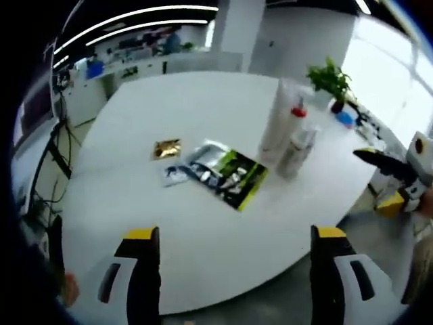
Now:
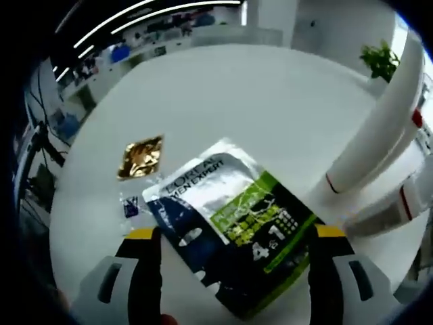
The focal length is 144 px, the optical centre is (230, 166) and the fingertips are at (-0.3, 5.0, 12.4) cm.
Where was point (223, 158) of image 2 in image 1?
[211, 146]
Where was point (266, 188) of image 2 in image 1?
[233, 155]
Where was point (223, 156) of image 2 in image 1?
[211, 145]
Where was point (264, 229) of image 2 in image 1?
[235, 169]
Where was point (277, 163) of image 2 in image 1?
[242, 147]
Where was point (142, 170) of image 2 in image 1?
[170, 155]
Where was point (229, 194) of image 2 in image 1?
[216, 158]
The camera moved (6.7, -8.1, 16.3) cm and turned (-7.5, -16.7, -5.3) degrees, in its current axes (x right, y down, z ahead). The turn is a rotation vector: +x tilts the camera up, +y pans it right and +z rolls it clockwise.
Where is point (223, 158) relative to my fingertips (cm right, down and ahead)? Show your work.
Same point in image 1: (211, 146)
Lens distortion: small
Without the rotation = (211, 146) rotated by (7.5, 16.7, 5.3) degrees = (256, 126)
Shift in x = 256 - 223 = 33 px
Pixels from centre = 256 - 230 = 26 px
Depth = (focal length * move right - pixels from centre * move ahead) / shift = (144 * 6.7 - 26 * 16.3) / 33 = (964.8 - 423.8) / 33 = 541 / 33 = 16.4 cm
Right of the camera = (x - centre x) * depth / focal length = (223 - 230) * 16.4 / 144 = -0.8 cm
Down from the camera = (y - centre y) * depth / focal length = (158 - 166) * 16.4 / 144 = -0.9 cm
From the fingertips = (right, down, depth) - fingertips = (-0.8, -0.9, 16.4) - (-0.3, 5.0, 12.4) = (-0.5, -5.9, 4.0) cm
Between the fingers? no
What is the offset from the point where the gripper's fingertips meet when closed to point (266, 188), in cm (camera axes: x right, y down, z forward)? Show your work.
Same point in image 1: (233, 155)
Lens distortion: small
Without the rotation = (233, 155) rotated by (7.5, 16.7, 5.3) degrees = (279, 137)
Shift in y = 137 - 188 = -51 px
Pixels from centre = 137 - 166 = -29 px
Depth = (focal length * move down - pixels from centre * move ahead) / shift = (144 * (-8.1) - (-29) * 16.3) / (-51) = (-1166.4 - (-472.7)) / (-51) = -693.7 / (-51) = 13.6 cm
Right of the camera = (x - centre x) * depth / focal length = (266 - 230) * 13.6 / 144 = 3.4 cm
Down from the camera = (y - centre y) * depth / focal length = (188 - 166) * 13.6 / 144 = 2.1 cm
From the fingertips = (right, down, depth) - fingertips = (3.4, 2.1, 13.6) - (-0.3, 5.0, 12.4) = (3.7, -2.9, 1.2) cm
Between the fingers? no
